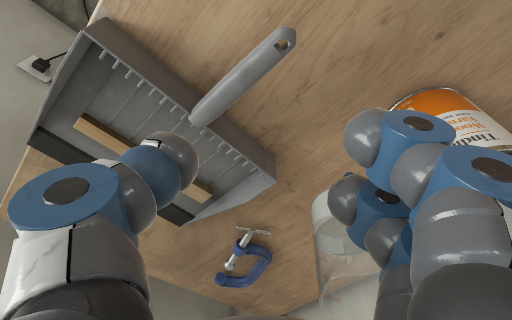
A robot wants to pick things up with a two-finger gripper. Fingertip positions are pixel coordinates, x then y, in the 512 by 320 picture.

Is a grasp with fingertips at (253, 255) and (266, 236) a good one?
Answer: Yes

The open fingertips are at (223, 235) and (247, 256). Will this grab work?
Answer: Yes

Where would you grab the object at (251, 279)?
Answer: [[226, 252], [273, 260]]

